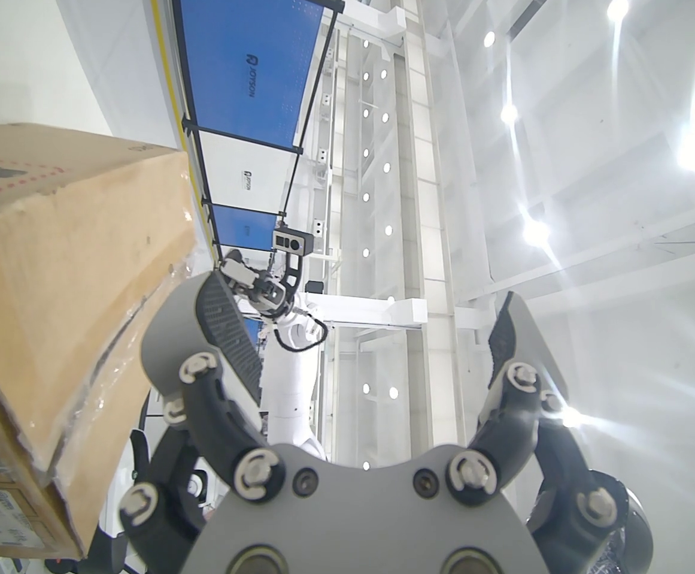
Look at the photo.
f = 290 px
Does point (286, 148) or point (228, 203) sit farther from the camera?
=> point (228, 203)
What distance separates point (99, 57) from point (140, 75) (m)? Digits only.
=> 0.52
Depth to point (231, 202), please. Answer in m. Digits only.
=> 4.12
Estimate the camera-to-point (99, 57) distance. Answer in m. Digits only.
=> 1.36
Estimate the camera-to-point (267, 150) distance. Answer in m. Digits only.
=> 3.14
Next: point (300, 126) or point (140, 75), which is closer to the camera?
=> point (140, 75)
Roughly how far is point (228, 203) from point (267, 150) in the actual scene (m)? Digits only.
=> 1.33
